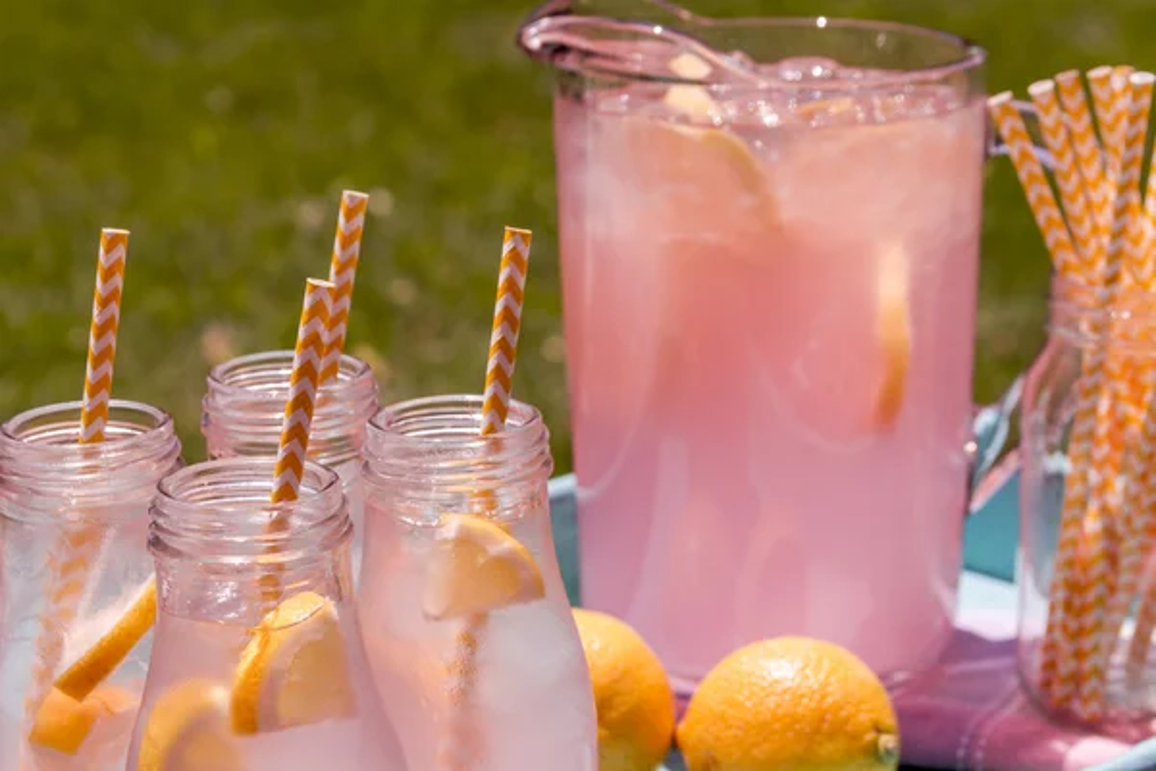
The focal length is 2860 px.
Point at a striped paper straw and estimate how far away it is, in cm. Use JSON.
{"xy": [1103, 461], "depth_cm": 85.9}
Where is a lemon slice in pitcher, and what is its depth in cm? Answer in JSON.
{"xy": [893, 336], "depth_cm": 86.6}
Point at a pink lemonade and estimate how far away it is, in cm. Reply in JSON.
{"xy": [769, 357], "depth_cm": 86.1}
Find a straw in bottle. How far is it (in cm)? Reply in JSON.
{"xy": [1087, 405], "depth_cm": 86.2}
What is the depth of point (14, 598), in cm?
72.2
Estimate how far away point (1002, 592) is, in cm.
98.2
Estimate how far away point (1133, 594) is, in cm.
85.7
